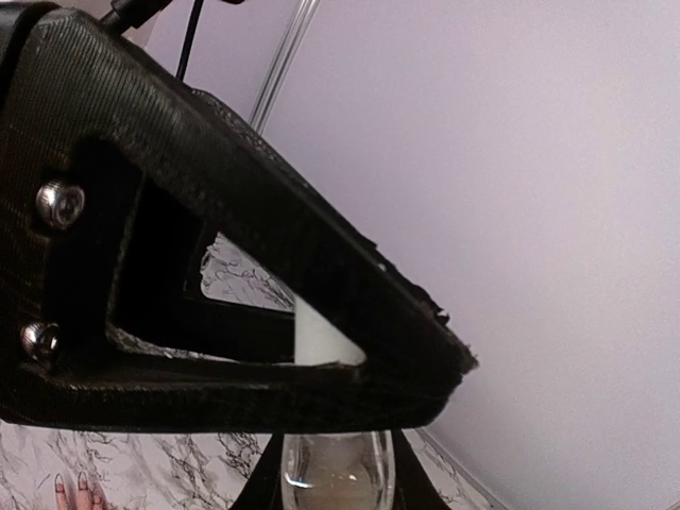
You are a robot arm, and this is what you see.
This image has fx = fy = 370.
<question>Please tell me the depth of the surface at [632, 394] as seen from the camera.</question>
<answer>405 mm</answer>
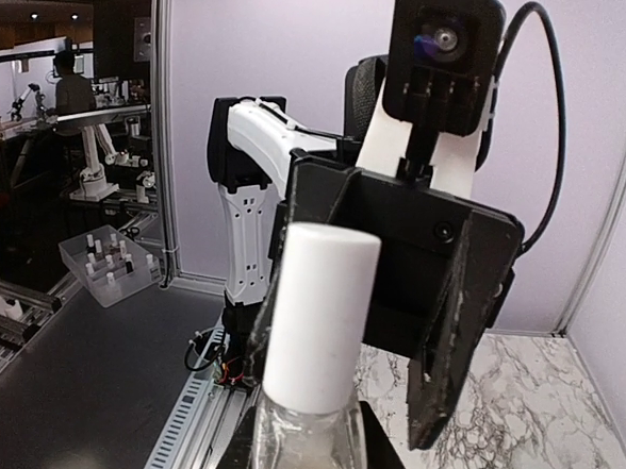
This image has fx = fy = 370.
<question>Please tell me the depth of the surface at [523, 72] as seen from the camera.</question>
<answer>592 mm</answer>
